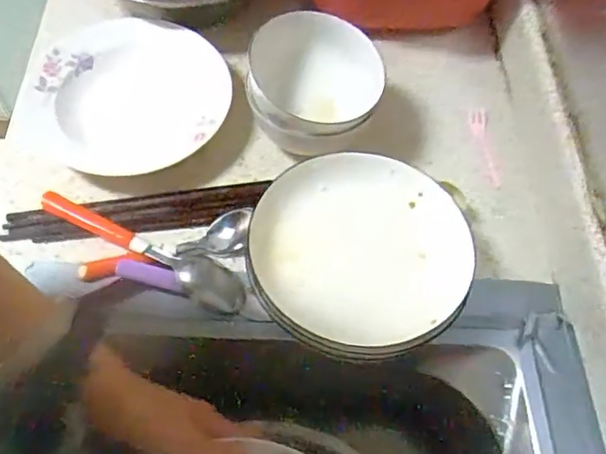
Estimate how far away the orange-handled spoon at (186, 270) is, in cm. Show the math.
Edge pixels: (42, 199), (245, 302)
Real size across the view ~ 20.2 cm
Apparent size = sqrt((245 - 42)**2 + (302 - 199)**2) = 228 px
Focal length ~ 560 px
Distance = focal length * real size / apparent size = 560 * 20.2 / 228 = 49.6 cm
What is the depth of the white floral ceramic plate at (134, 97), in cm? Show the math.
Edge pixels: (19, 97), (232, 97)
Real size across the view ~ 21.4 cm
Apparent size = 232 - 19 = 213 px
Distance = focal length * real size / apparent size = 560 * 21.4 / 213 = 56.3 cm
